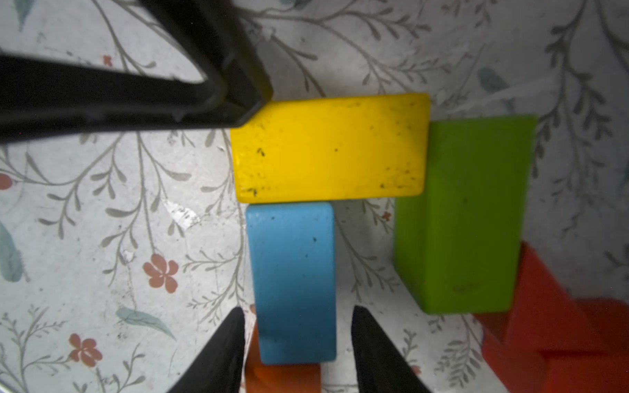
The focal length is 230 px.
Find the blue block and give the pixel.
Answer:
[290,273]

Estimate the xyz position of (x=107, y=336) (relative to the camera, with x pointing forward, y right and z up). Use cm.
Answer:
(11.5, -10.6, -6.7)

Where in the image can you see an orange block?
[281, 382]

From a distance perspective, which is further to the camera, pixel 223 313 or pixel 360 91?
pixel 223 313

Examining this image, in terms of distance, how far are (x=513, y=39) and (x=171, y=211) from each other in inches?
5.97

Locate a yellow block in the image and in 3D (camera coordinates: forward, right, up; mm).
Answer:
(330,147), at (68, 4, 13)

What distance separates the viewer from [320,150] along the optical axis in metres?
0.068

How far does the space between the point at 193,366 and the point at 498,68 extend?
5.56 inches

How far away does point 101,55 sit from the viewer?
8.4cm

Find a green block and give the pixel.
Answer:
[464, 216]

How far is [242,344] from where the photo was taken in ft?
0.293

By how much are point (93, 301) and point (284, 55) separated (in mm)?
140

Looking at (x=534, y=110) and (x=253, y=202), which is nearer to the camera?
(x=253, y=202)

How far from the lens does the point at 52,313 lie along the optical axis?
110 millimetres

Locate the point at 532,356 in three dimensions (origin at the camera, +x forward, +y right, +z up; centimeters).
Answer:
(9.6, 8.3, -5.7)

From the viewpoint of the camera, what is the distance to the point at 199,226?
0.336 feet

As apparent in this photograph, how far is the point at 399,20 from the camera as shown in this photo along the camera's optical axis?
0.086 meters

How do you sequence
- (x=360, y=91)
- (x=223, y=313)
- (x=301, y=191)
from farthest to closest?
(x=223, y=313) > (x=360, y=91) > (x=301, y=191)

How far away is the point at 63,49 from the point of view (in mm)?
82

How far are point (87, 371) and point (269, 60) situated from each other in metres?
0.174

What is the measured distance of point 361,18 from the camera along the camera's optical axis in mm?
85
